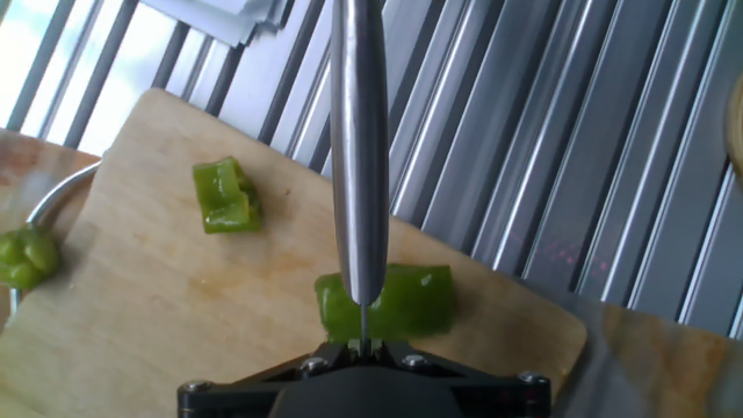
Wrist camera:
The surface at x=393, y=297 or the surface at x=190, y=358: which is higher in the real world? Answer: The surface at x=393, y=297.
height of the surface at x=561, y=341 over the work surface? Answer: About 1.6cm.
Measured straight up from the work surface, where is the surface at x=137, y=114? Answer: About 1.8cm.
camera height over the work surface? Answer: About 36.2cm.
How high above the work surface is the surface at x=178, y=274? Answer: About 1.7cm.
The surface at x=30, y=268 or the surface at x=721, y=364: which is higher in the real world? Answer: The surface at x=30, y=268.
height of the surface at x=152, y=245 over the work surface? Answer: About 1.7cm.
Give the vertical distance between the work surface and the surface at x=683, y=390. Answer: About 0.0cm.
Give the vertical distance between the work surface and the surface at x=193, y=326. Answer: About 1.7cm.
